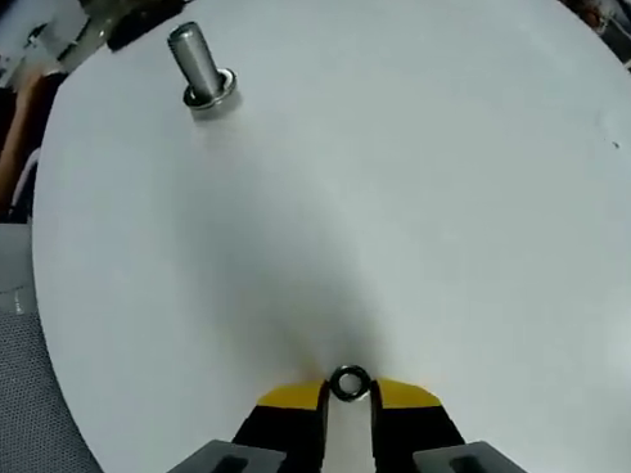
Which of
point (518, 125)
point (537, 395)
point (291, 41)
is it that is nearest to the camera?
point (537, 395)

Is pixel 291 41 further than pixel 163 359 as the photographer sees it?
Yes

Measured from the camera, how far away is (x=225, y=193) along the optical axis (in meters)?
0.14

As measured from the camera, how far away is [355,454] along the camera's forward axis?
4.04 inches

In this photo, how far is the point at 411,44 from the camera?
0.17m

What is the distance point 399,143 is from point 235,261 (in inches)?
4.34

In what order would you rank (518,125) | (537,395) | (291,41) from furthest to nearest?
(291,41)
(518,125)
(537,395)

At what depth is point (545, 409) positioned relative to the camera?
0.10 meters

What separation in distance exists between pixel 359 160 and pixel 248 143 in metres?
0.06

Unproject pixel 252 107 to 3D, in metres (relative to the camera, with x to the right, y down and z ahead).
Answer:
(-0.041, -0.084, 0.158)

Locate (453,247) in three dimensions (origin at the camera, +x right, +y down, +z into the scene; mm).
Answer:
(71, 5, 128)

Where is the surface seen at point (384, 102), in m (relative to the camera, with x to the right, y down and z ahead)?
(0.042, -0.087, 0.154)

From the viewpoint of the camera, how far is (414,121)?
15.0 cm

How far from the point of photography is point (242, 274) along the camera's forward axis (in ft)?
0.43

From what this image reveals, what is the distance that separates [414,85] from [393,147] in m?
0.06

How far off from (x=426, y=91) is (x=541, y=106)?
124 millimetres

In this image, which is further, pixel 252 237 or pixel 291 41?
pixel 291 41

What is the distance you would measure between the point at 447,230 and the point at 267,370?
11.5cm

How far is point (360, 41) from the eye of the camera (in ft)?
0.57

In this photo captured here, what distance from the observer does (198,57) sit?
11.6cm

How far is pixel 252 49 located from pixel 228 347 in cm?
21.3

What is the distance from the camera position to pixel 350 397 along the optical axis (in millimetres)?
111
